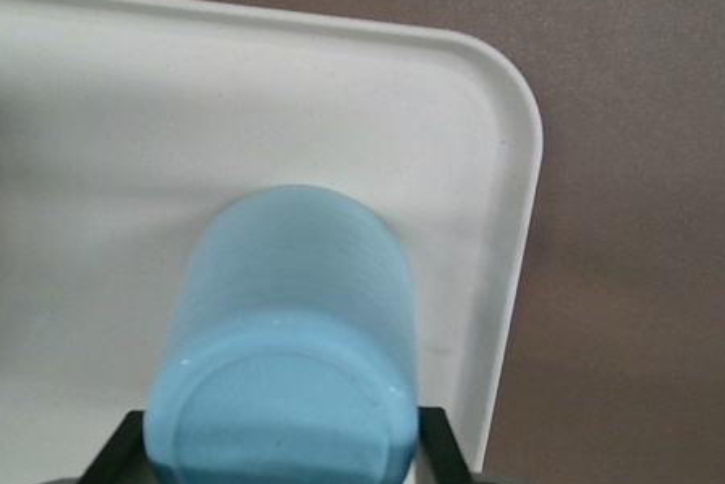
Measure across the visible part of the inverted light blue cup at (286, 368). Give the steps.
Actual size ≈ 5.6 cm
Edges: (168, 334), (419, 407)
Size in the image = √((419 - 168)² + (407 - 334)²) = 261 px
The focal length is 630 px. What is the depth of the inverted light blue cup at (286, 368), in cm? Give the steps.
Distance from the camera = focal length · actual size / size in the image = 630 · 5.6 / 261 = 13.5 cm
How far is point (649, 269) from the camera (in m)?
0.206
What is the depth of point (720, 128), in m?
0.197
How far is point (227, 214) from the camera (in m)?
0.192
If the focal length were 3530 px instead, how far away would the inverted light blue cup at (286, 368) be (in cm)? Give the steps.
Distance from the camera = focal length · actual size / size in the image = 3530 · 5.6 / 261 = 75.7 cm
